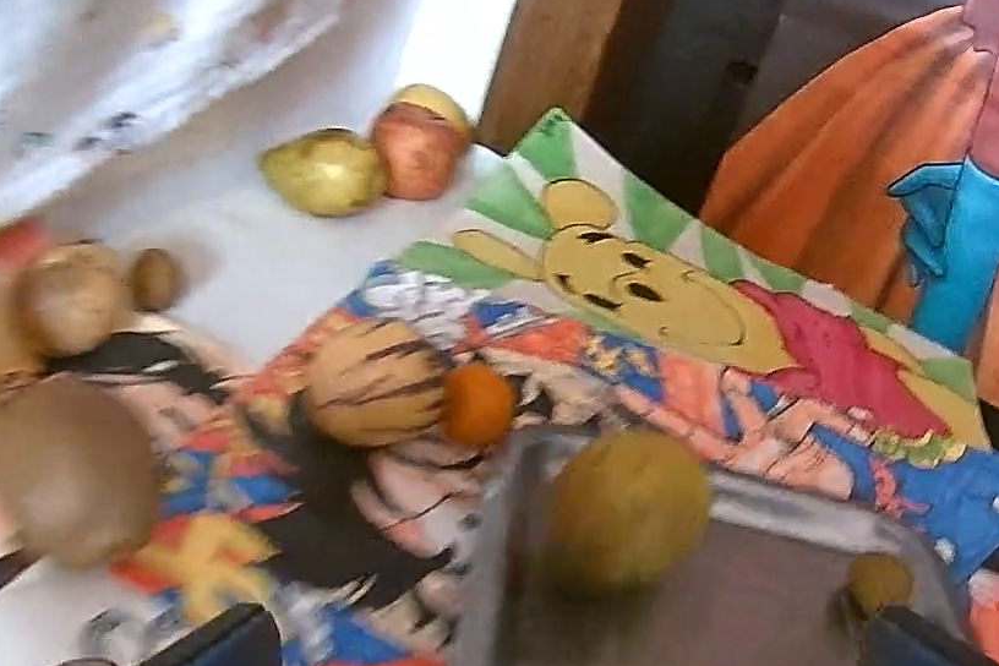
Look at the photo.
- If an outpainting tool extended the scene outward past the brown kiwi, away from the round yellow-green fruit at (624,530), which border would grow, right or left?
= left
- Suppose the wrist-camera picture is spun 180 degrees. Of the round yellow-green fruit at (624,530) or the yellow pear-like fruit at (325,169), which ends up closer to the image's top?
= the round yellow-green fruit
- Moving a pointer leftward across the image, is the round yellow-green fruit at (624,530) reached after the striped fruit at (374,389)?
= no
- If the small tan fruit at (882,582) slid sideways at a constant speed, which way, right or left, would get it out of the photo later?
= left
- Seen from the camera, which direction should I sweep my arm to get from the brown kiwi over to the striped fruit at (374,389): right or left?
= right
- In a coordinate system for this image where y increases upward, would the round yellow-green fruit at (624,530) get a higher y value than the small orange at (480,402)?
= no
